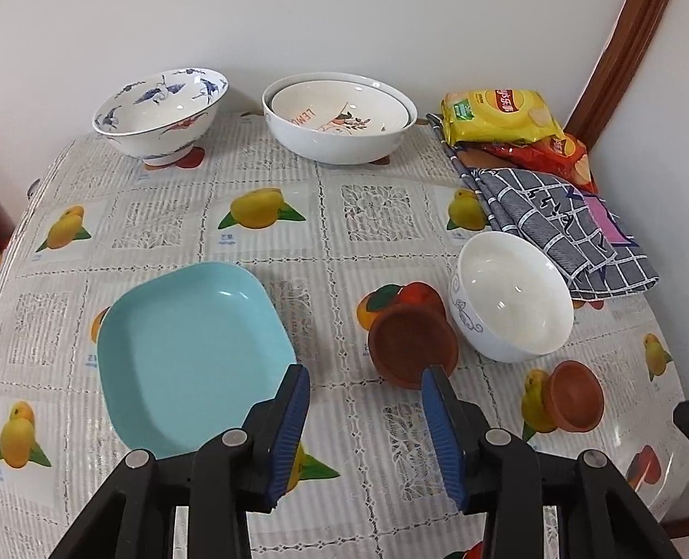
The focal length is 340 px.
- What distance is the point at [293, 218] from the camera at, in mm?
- It's roughly 337 millimeters from the lens.
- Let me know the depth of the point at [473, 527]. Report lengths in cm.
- It's 19.2 centimeters away.
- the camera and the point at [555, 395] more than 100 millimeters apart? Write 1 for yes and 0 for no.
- 1
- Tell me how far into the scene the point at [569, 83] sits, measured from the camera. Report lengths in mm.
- About 474 millimeters.
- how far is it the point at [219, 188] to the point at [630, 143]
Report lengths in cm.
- Close to 72.0 centimeters.
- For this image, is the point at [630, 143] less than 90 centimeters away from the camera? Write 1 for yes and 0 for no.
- 1
